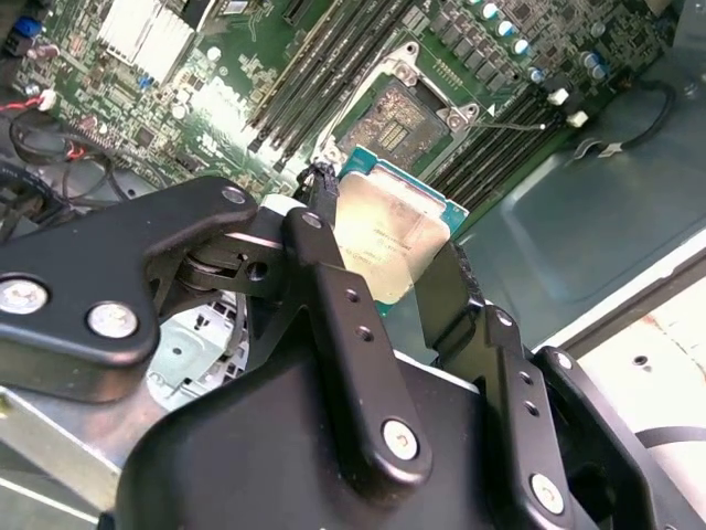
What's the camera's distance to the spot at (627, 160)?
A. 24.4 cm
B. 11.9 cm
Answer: A
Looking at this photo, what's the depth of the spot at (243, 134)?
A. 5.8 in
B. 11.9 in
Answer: B
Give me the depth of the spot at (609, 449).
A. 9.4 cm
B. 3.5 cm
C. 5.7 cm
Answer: A
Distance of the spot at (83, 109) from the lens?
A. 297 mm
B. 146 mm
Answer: A
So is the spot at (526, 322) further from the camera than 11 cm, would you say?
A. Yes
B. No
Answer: A
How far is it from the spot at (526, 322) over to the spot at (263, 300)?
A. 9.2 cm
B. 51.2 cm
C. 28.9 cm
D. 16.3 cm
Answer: D
